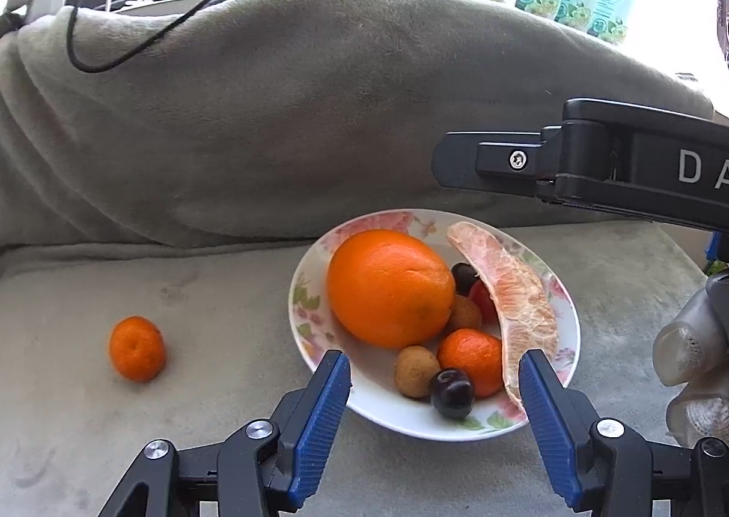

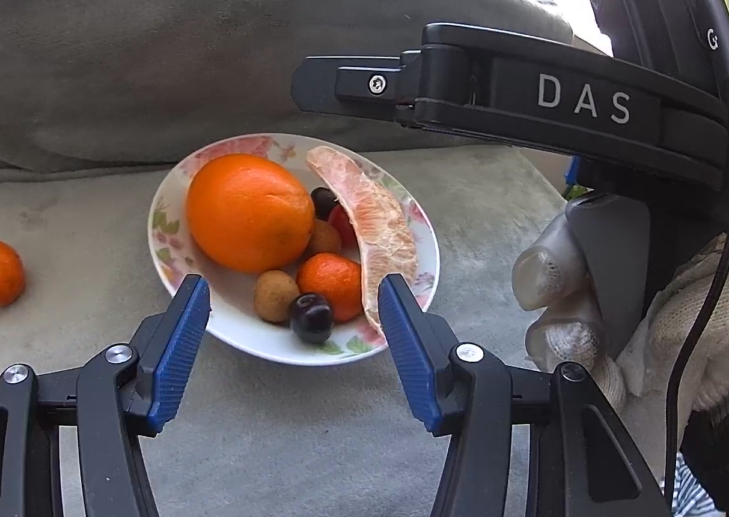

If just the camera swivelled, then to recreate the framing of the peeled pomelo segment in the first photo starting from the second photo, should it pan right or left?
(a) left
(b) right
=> a
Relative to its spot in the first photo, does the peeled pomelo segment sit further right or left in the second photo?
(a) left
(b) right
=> a
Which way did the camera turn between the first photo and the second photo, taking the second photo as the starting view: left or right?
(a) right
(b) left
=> b
